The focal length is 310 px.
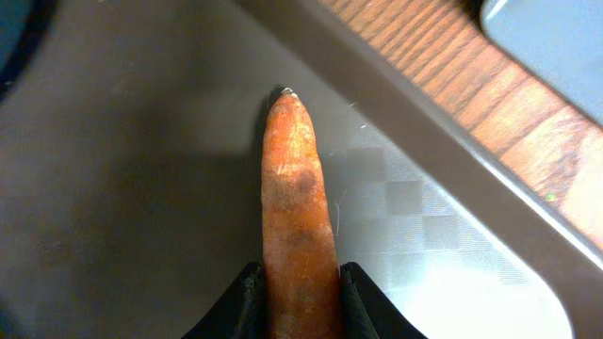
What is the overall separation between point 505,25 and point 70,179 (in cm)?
16.5

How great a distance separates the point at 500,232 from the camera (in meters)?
0.105

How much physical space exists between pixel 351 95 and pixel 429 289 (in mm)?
73

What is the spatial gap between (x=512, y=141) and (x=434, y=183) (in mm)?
34

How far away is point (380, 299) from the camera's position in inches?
2.69

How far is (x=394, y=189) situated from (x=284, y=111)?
0.047 meters

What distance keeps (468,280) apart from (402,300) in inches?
0.96

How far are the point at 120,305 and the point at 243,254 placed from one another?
0.048 meters

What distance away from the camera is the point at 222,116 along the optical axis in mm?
112

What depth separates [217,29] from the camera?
11.4 centimetres

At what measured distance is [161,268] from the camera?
0.108m

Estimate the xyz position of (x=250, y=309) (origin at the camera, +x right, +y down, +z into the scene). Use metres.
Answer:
(-0.012, 0.032, 0.069)

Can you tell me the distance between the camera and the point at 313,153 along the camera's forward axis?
0.099 meters

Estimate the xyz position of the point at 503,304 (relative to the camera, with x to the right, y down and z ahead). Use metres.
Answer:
(0.070, 0.047, 0.105)

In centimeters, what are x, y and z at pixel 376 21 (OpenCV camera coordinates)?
(2.8, -5.6, 11.5)

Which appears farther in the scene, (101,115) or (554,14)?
(101,115)

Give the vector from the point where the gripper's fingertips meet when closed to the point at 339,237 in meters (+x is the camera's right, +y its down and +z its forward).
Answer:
(0.014, -0.010, 0.013)

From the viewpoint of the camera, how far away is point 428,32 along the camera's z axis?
115 millimetres

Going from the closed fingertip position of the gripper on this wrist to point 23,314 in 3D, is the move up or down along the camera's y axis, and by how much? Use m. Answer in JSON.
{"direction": "down", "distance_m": 0.018}

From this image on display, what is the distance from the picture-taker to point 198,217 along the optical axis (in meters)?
0.110

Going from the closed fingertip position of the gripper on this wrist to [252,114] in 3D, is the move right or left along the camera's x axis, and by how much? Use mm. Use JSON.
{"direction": "left", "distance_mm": 18}

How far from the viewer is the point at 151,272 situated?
10.8cm

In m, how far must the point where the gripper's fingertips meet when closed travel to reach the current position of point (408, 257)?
0.040
